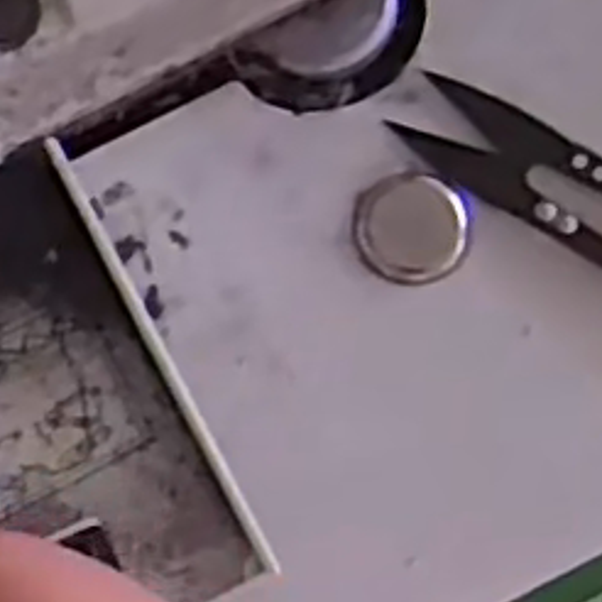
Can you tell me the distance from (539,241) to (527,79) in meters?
0.035

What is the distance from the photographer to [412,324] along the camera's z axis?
300mm

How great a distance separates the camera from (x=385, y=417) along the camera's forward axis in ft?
0.978

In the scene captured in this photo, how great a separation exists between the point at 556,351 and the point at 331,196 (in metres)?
0.058

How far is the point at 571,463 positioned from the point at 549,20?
9.6cm

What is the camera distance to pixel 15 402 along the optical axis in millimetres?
266

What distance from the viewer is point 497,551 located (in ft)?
0.969

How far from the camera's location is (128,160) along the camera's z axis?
304 millimetres

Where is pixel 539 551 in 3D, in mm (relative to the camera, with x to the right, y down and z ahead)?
(50, 53, 296)

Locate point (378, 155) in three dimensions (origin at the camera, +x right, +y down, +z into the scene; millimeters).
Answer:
(16, -31, 305)

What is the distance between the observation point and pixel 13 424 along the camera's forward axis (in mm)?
264

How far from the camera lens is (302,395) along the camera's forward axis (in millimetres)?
296

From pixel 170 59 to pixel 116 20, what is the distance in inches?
0.56

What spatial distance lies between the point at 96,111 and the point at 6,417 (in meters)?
0.074

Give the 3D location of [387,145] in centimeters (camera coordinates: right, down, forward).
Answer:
(1.8, -3.3, 30.6)

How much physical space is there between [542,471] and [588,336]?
0.030 meters

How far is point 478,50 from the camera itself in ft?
1.016

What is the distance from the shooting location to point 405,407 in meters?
0.299
